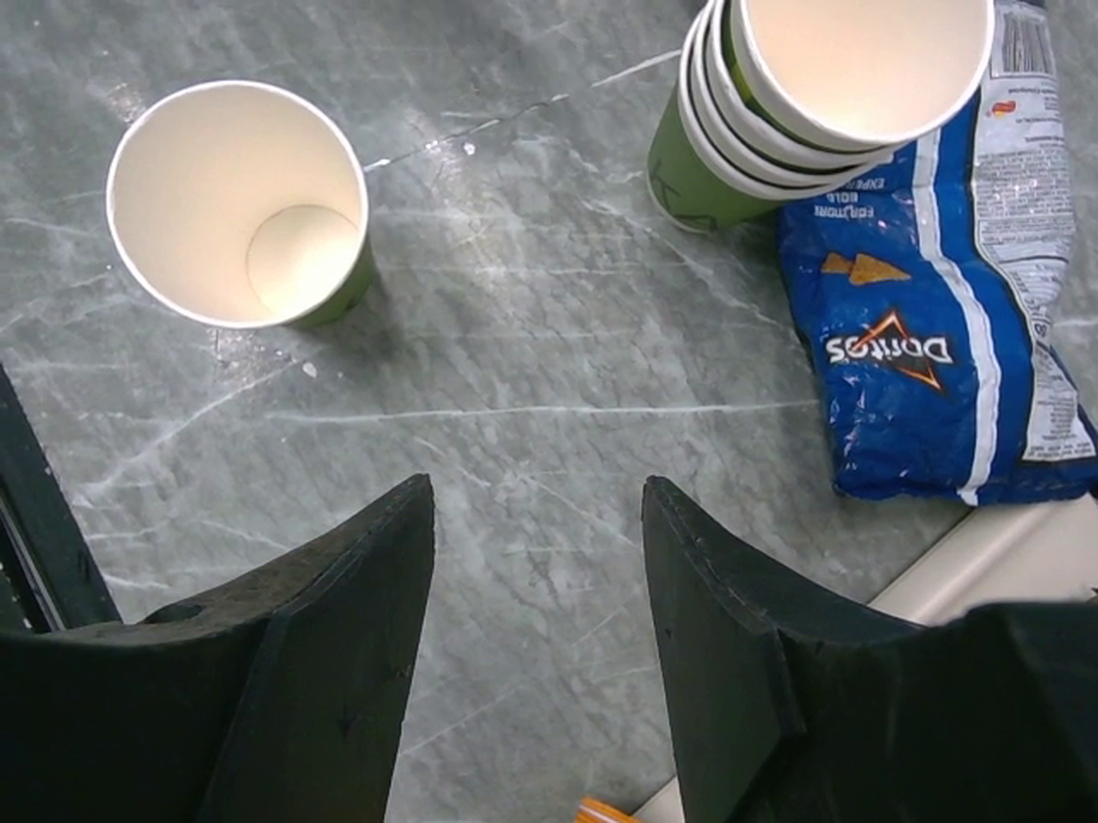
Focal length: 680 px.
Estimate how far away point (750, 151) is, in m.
0.246
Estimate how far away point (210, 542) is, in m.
0.340
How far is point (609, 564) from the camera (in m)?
0.366
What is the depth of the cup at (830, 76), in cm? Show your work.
True size ≈ 7.9 cm
Endpoints: (743, 76), (982, 76)
Size in pixels = 982 - 743 = 239 px
Distance = focal length * true size / size in pixels = 680 * 7.9 / 239 = 22.5 cm
